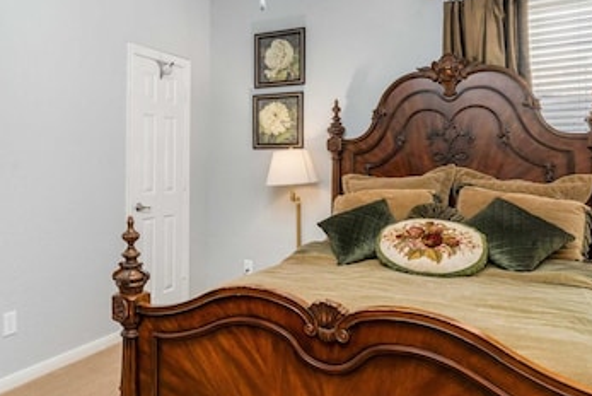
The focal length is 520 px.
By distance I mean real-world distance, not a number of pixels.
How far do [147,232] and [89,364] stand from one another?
102 cm

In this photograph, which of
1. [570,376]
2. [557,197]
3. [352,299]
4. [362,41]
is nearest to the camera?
[570,376]

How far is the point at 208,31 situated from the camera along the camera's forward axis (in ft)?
14.4

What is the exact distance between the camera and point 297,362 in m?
1.67

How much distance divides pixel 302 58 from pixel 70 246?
220 centimetres

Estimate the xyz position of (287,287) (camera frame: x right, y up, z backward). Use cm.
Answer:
(-4, -35, -212)

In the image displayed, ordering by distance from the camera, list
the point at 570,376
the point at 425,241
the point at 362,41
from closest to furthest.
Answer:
the point at 570,376 → the point at 425,241 → the point at 362,41

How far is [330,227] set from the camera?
295 centimetres

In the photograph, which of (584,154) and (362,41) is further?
(362,41)

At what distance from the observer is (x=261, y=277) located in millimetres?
2332

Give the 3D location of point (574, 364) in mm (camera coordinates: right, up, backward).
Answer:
(720, -431, -1506)

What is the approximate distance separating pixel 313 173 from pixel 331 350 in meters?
2.33

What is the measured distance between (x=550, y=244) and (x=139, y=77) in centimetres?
276

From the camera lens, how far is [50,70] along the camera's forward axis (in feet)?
9.55

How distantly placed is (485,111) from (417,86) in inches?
17.9

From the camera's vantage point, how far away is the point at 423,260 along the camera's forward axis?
2521 mm

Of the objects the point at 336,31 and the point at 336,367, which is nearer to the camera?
the point at 336,367

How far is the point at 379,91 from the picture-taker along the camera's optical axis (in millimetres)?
3769

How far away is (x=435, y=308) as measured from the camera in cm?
190

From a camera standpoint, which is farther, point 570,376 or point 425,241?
point 425,241

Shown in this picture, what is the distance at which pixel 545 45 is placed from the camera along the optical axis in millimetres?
3303

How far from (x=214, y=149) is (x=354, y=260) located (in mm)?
2095

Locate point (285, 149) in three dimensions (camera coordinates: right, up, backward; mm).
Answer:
(-92, 383, -4038)
